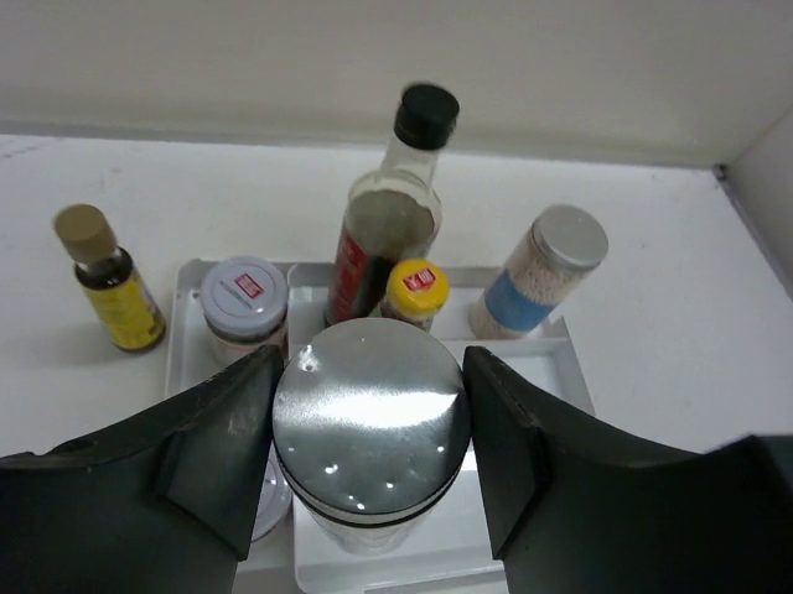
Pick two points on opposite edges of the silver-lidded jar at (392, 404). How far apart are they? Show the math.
Physical span: about 5.9 cm
Edge pixels: (298, 498), (448, 349)
Span in pixels = sqrt((448 - 298)^2 + (498 - 349)^2) = 211 px
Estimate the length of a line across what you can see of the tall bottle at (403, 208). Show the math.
Physical span: about 6.2 cm
Edge pixels: (347, 198), (441, 215)
Span in pixels = sqrt((441 - 347)^2 + (215 - 198)^2) = 96 px
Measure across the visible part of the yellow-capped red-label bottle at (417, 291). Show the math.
Physical span: about 3.4 cm
Edge pixels: (387, 282), (446, 301)
Span in pixels = sqrt((446 - 387)^2 + (301 - 282)^2) = 62 px
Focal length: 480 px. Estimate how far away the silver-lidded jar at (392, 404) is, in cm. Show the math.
Depth = focal length * physical span / span in pixels = 480 * 5.9 / 211 = 13.4 cm
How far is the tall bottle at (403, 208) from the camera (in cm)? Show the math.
Depth = focal length * physical span / span in pixels = 480 * 6.2 / 96 = 31.0 cm
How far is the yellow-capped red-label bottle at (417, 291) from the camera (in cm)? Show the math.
Depth = focal length * physical span / span in pixels = 480 * 3.4 / 62 = 26.3 cm
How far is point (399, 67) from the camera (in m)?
0.531
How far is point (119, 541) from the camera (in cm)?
6.5
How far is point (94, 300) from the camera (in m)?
0.334
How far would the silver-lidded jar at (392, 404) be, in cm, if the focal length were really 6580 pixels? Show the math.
Depth = focal length * physical span / span in pixels = 6580 * 5.9 / 211 = 184.0 cm
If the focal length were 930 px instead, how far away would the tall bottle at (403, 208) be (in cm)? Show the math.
Depth = focal length * physical span / span in pixels = 930 * 6.2 / 96 = 60.1 cm
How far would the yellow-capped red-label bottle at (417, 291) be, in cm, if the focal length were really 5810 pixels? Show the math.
Depth = focal length * physical span / span in pixels = 5810 * 3.4 / 62 = 318.6 cm
